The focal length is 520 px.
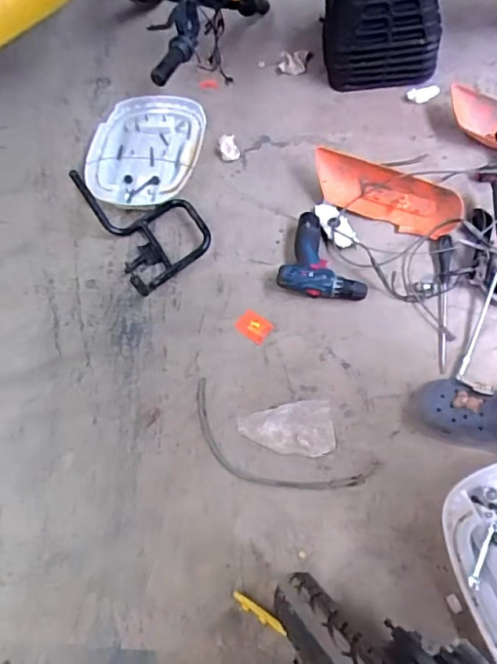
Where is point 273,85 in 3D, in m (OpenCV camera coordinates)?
(0.065, -0.654, 1.389)

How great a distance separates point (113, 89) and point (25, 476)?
3.318 ft

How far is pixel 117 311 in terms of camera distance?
110.7 centimetres

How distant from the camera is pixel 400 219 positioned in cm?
114.0

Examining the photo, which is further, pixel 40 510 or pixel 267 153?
pixel 267 153

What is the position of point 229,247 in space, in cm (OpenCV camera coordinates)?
(-4.2, -18.3, 113.9)

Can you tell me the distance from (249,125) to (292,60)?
0.242 m

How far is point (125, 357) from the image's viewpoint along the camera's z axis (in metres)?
1.059

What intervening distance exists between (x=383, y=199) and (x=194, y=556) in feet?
2.689

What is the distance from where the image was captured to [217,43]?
4.558 feet

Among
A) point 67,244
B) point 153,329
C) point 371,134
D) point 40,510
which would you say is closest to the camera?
point 40,510

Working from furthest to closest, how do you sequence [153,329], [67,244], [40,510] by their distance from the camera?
[67,244]
[153,329]
[40,510]

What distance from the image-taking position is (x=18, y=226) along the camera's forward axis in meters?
1.222

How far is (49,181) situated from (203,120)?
1.337 ft

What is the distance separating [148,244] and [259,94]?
1.758 feet

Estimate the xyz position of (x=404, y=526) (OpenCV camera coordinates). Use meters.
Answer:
(0.261, 0.324, 0.875)

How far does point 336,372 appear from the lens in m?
1.005

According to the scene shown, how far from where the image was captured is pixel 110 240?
118.5cm

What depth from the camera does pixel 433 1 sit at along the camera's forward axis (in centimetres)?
120.1

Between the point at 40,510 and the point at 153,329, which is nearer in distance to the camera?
the point at 40,510

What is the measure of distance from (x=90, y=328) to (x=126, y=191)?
1.164ft

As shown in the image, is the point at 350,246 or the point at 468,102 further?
the point at 468,102

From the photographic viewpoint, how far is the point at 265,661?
0.803 metres
